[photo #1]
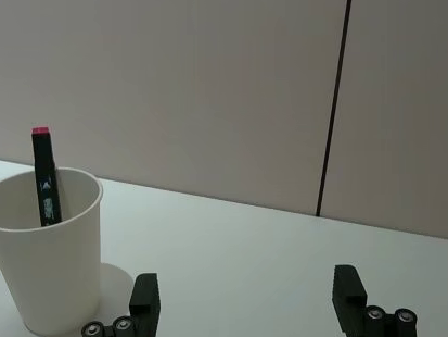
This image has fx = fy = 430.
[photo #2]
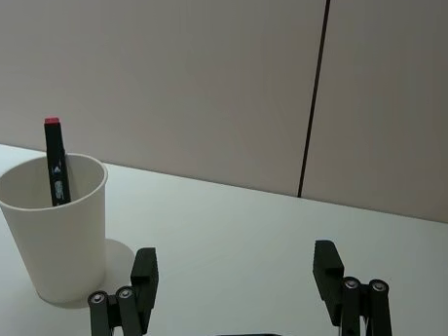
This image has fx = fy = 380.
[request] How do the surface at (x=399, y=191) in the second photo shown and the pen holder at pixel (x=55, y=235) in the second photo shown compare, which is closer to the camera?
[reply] The pen holder at pixel (x=55, y=235) in the second photo shown
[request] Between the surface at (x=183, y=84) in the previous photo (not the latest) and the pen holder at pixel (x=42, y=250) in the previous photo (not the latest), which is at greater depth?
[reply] The surface at (x=183, y=84) in the previous photo (not the latest)
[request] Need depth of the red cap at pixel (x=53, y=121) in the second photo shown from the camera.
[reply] 34.1 centimeters
